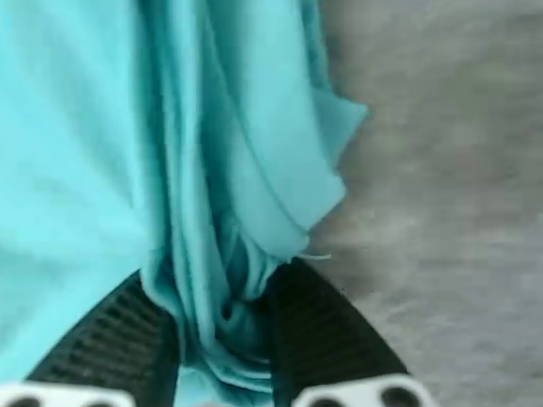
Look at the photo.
<question>distance from camera to the spot at 418,280? [millimetres]</question>
<answer>roughly 140 mm</answer>
<question>please estimate depth for the spot at 333,201
[millimetres]</question>
<answer>roughly 120 mm</answer>
<question>From the camera, how far is the spot at 330,181? [millimetres]</question>
<answer>roughly 116 mm</answer>
<question>What is the depth value of the spot at 357,32? [millimetres]</question>
<answer>roughly 101 mm</answer>
<question>Along the viewing direction, how far away is the spot at 464,94? [millimetres]</question>
<answer>roughly 109 mm</answer>
<question>What's the z-distance of the spot at 384,17 from the camera? [millimetres]</question>
<answer>roughly 99 mm</answer>
